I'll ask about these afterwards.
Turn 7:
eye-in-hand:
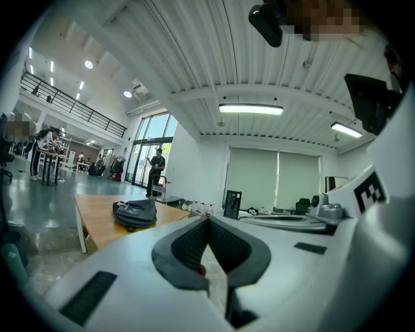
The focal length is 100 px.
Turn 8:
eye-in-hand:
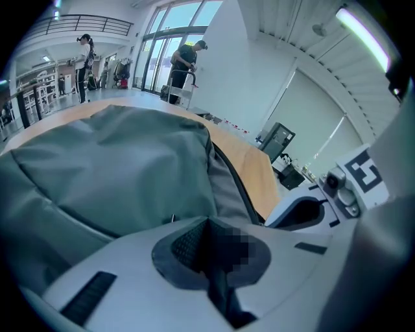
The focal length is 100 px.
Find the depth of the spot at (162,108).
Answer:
roughly 0.49 m
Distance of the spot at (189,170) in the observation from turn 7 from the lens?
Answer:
roughly 3.57 m
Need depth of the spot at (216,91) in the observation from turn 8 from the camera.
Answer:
roughly 2.08 m
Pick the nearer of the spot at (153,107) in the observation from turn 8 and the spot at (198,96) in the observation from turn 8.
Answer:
the spot at (153,107) in the observation from turn 8
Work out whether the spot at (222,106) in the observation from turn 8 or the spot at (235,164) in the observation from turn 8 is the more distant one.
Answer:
the spot at (222,106) in the observation from turn 8
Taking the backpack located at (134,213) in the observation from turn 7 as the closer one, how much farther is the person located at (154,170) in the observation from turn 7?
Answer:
roughly 2.29 m
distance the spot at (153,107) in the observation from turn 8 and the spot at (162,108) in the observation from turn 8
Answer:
roughly 0.05 m
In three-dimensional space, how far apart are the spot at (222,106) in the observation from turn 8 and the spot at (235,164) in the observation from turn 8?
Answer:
roughly 2.47 m
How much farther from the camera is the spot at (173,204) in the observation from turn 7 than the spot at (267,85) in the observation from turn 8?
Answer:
1.40 m
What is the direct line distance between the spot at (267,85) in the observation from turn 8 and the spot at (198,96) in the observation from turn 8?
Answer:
roughly 1.77 m
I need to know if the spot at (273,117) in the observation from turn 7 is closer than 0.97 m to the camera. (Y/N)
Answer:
N
